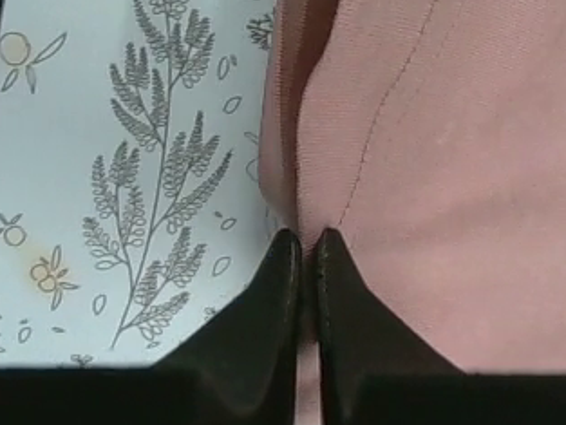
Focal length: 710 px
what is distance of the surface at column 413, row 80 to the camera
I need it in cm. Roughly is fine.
17

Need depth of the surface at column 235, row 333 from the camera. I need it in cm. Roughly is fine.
9

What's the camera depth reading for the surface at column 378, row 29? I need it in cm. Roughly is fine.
16

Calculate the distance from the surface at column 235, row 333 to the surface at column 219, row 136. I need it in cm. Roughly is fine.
11

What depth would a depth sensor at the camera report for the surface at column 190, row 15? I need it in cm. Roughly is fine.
18

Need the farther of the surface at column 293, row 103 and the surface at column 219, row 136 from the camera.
surface at column 219, row 136

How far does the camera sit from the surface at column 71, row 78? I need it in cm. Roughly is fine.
19

